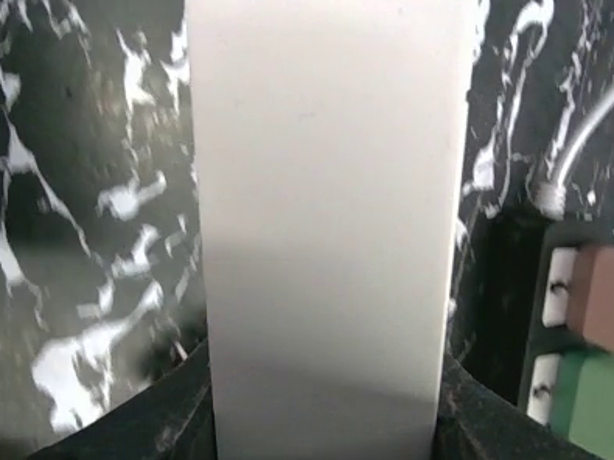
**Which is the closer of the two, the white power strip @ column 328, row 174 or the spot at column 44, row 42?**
The white power strip @ column 328, row 174

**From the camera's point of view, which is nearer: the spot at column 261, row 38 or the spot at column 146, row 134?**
The spot at column 261, row 38

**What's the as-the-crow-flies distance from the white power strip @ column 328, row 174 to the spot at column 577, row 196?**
About 29.1 cm

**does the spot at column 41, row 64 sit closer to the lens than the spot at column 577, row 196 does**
Yes

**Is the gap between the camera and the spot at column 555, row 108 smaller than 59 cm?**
Yes

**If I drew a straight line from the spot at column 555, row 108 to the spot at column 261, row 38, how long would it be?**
About 27.5 cm

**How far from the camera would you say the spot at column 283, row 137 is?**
About 7.6 cm

